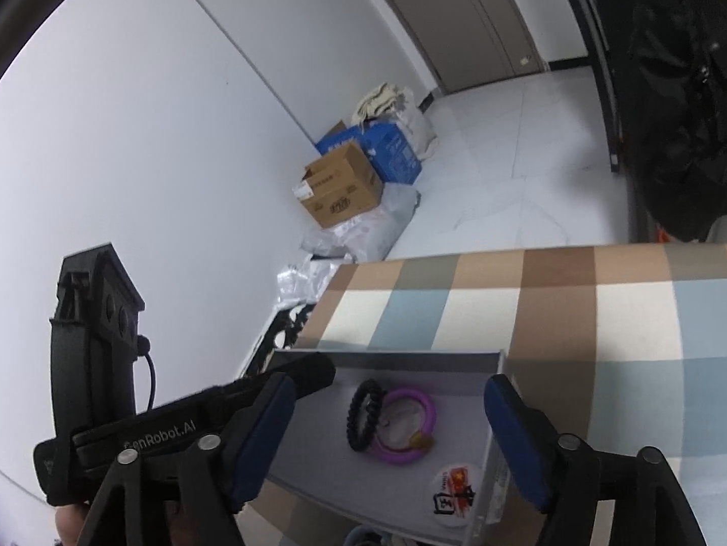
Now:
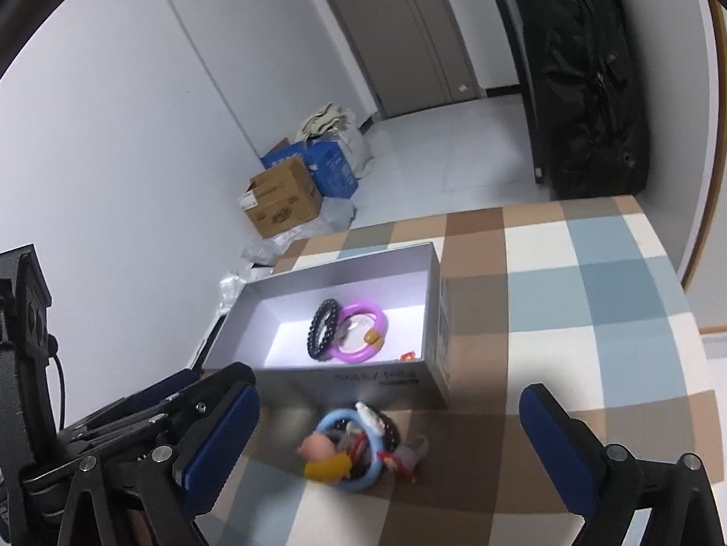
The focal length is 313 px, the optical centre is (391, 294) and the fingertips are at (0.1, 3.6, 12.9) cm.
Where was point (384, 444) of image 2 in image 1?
out of view
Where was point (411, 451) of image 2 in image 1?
out of view
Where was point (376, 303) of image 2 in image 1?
[428, 390]
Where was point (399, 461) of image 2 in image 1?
out of view
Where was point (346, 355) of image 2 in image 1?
[389, 450]
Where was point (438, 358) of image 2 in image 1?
[492, 515]
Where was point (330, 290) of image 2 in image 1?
[372, 373]
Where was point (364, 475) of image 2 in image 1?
out of view
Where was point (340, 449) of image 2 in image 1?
out of view
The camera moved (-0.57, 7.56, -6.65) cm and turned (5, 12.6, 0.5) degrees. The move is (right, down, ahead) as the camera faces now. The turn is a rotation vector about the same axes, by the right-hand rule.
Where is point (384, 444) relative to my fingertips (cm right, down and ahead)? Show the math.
Match in image 1: out of view, so can't triangulate
Estimated depth ≈ 17.6 cm
Right of the camera ≈ -0.4 cm
Down from the camera ≈ 9.2 cm
Offset = (right, down, depth) - fingertips = (-0.4, 9.2, 17.6) - (0.1, 3.6, 12.9) = (-0.5, 5.6, 4.7) cm
Between the fingers? no
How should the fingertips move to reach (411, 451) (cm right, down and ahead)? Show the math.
Match in image 1: out of view, so can't triangulate
Estimated depth ≈ 16.7 cm
Right of the camera ≈ 1.2 cm
Down from the camera ≈ 9.2 cm
Offset = (right, down, depth) - fingertips = (1.2, 9.2, 16.7) - (0.1, 3.6, 12.9) = (1.1, 5.6, 3.8) cm
Between the fingers? no
